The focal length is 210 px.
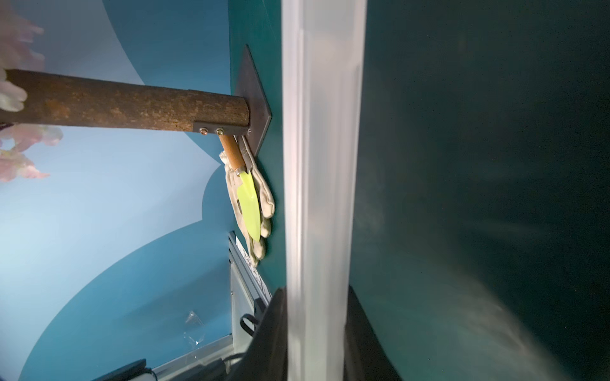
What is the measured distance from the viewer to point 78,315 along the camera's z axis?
1.474 feet

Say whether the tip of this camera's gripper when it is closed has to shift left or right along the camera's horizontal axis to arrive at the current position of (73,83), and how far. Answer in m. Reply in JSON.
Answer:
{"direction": "left", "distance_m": 0.224}

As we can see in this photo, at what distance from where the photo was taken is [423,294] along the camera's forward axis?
0.114 metres

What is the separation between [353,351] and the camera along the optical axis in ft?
0.204

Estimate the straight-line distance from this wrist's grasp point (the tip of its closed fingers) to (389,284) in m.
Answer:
0.063

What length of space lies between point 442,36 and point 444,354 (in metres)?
0.145

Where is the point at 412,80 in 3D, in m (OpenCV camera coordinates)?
(0.055, -0.047, 0.110)

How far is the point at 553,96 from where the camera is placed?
0.235 feet

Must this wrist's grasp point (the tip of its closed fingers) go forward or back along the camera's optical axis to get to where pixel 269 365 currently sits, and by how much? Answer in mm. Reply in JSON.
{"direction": "back", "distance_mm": 40}

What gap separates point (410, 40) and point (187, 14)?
0.451m

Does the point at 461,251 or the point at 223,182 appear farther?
the point at 223,182

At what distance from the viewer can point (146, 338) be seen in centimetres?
53.2

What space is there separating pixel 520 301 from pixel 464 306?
0.072ft

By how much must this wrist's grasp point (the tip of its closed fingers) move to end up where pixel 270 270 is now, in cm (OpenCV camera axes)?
(-5.0, 7.1, 20.6)

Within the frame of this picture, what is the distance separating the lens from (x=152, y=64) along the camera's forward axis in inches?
15.32

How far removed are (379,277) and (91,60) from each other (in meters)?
0.516

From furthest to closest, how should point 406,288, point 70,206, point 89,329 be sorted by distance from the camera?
point 89,329, point 70,206, point 406,288

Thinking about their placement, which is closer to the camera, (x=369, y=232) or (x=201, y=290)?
(x=369, y=232)

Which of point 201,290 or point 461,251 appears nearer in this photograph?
point 461,251

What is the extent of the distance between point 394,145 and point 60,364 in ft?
2.571

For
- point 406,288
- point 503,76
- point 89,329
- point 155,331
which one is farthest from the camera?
point 155,331

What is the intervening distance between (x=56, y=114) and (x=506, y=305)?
1.170 feet

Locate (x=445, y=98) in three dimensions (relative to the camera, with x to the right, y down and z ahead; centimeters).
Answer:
(6.5, -3.4, 9.9)

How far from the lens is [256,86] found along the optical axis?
0.963 feet

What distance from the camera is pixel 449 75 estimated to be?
0.097m

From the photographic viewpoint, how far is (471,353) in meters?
0.098

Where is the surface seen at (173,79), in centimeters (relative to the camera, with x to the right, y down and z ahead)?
(-25.4, -17.7, 40.9)
